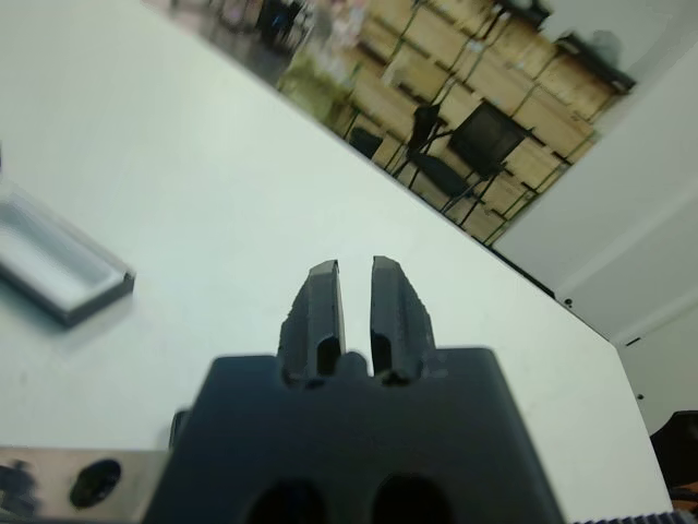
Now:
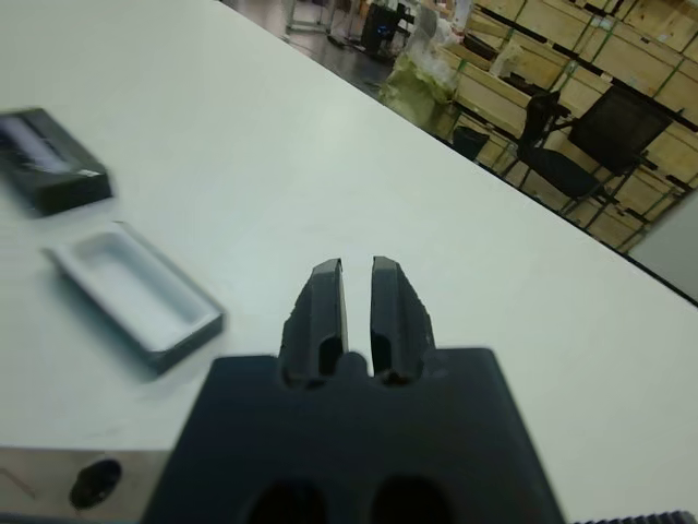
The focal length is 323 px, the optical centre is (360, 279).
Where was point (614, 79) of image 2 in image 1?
[483, 98]
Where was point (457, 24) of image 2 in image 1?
[352, 29]
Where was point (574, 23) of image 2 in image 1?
[452, 44]
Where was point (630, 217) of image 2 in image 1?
[494, 216]
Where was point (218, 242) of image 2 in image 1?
[116, 214]
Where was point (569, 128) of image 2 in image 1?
[448, 137]
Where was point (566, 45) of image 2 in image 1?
[446, 63]
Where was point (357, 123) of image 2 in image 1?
[254, 112]
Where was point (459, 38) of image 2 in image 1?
[354, 43]
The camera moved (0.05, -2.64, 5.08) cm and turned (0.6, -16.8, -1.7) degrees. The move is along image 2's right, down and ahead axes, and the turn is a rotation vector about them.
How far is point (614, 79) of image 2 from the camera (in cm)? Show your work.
In image 1: (483, 98)
Lens distortion: small
Without the rotation = (483, 98) rotated by (-0.6, 16.8, 1.7) degrees = (615, 76)
Parallax in y = 76 - 79 = -3 px, too small to triangulate
Depth ~ 213.3 cm
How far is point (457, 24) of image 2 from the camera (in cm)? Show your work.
In image 1: (352, 29)
Lens distortion: small
Without the rotation = (352, 29) rotated by (-0.6, 16.8, 1.7) degrees = (456, 26)
Parallax in y = 26 - 24 = 2 px, too small to triangulate
Depth ~ 230.7 cm
